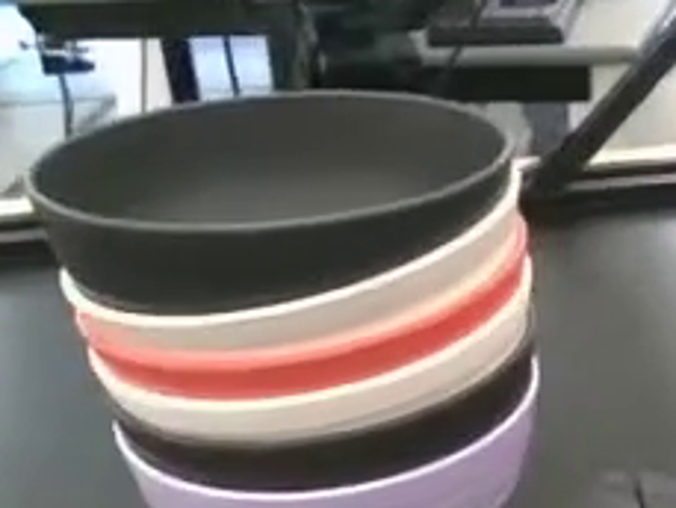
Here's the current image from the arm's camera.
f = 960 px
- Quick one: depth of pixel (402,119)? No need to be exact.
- Approx. 36 centimetres
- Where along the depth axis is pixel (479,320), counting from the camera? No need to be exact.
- Approx. 29 centimetres
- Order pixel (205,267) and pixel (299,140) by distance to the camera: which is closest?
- Pixel (205,267)
